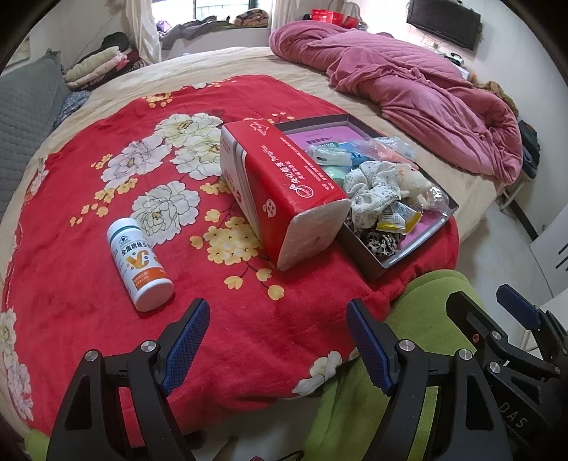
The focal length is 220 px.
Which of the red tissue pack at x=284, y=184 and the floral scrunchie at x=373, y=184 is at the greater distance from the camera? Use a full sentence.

Depth comparison of the red tissue pack at x=284, y=184 and the floral scrunchie at x=373, y=184: the farther is the floral scrunchie.

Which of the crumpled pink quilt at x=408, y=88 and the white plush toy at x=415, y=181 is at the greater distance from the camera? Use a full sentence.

Depth comparison of the crumpled pink quilt at x=408, y=88 and the white plush toy at x=415, y=181: the farther is the crumpled pink quilt.

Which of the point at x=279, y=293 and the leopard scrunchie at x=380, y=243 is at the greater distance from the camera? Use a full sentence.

Depth comparison of the point at x=279, y=293 and the leopard scrunchie at x=380, y=243: the farther is the leopard scrunchie at x=380, y=243.

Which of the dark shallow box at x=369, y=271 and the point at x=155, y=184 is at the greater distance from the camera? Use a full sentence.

Depth comparison of the dark shallow box at x=369, y=271 and the point at x=155, y=184: the farther is the point at x=155, y=184.

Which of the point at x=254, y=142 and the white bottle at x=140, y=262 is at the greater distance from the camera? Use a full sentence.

Depth comparison of the point at x=254, y=142 and the white bottle at x=140, y=262: the farther is the point at x=254, y=142.

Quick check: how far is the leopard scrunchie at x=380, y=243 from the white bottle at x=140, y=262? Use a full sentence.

The actual distance between the leopard scrunchie at x=380, y=243 and the white bottle at x=140, y=262 is close to 26.5 centimeters.

